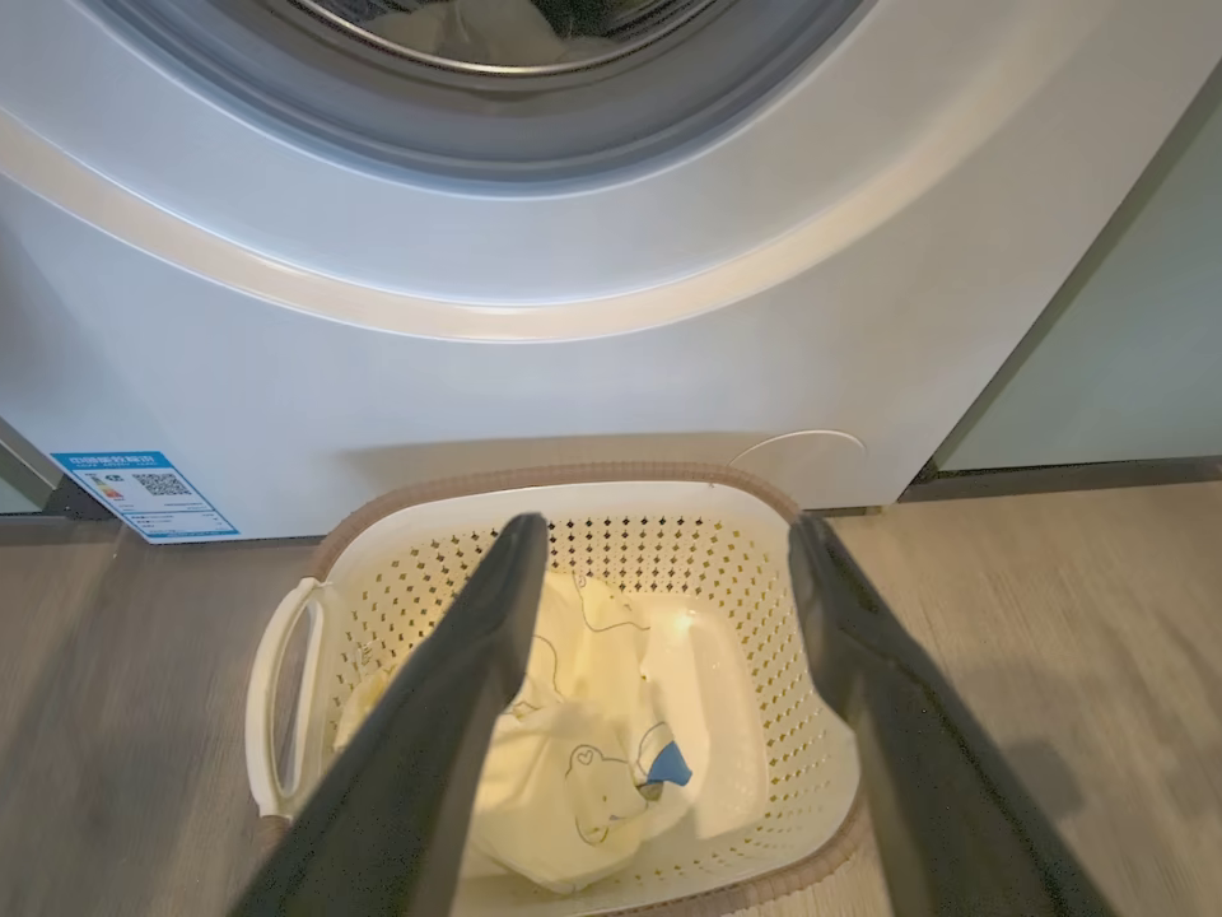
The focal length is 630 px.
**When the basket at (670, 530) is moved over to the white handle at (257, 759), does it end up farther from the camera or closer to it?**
closer

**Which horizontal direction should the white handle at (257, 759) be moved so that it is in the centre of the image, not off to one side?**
right

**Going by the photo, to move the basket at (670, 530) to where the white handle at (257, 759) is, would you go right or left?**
left

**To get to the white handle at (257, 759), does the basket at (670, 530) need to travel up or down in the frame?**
down

